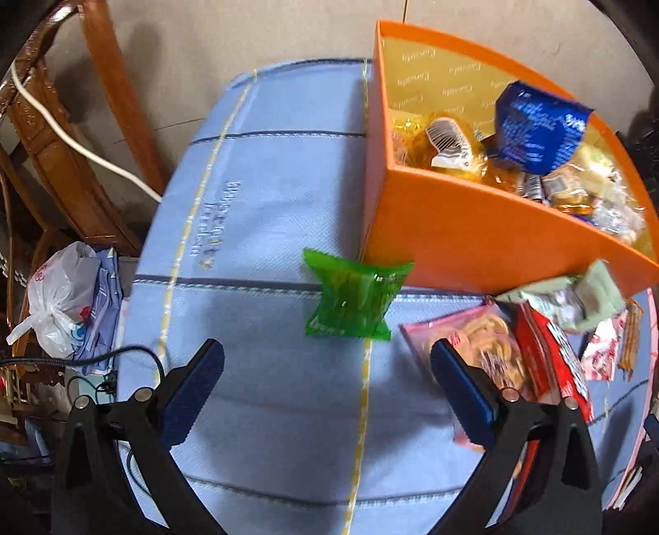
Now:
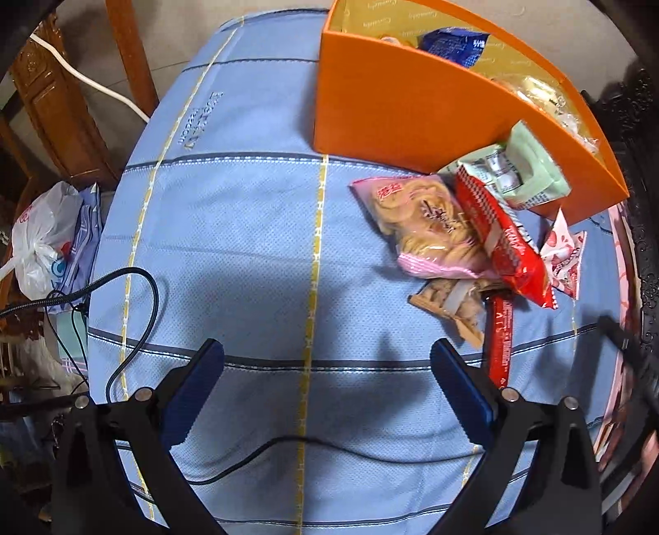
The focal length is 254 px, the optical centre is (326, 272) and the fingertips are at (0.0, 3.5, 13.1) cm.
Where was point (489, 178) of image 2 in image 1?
[551, 310]
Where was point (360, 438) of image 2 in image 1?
out of view
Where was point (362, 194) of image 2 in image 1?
[416, 342]
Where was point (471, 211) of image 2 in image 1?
[530, 359]
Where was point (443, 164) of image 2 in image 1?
[504, 290]
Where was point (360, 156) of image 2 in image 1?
[411, 281]
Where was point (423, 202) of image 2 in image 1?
[482, 354]
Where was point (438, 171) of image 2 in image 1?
[497, 297]
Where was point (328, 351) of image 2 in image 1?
[374, 491]
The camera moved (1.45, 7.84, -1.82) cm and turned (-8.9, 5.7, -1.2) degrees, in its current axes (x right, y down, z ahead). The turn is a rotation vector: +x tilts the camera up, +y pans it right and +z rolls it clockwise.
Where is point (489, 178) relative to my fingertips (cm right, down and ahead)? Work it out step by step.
Same point in image 1: (551, 310)
Lens distortion: too large to triangulate
Depth ≈ 15.1 cm
Right of the camera ≈ 12.1 cm
Down from the camera ≈ -6.9 cm
From the fingertips = (right, down, depth) − fingertips = (12.1, -6.9, 15.1) − (0.0, 3.5, 13.1) = (12.1, -10.4, 2.0) cm
Between the fingers? no
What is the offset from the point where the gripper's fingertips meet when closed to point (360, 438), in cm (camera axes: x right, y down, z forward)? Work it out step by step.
Same point in image 1: out of view, so can't triangulate
Depth ≈ 15.8 cm
Right of the camera ≈ 2.5 cm
Down from the camera ≈ 12.4 cm
From the fingertips = (right, down, depth) − fingertips = (2.5, 12.4, 15.8) − (0.0, 3.5, 13.1) = (2.5, 8.9, 2.7) cm
Between the fingers? no
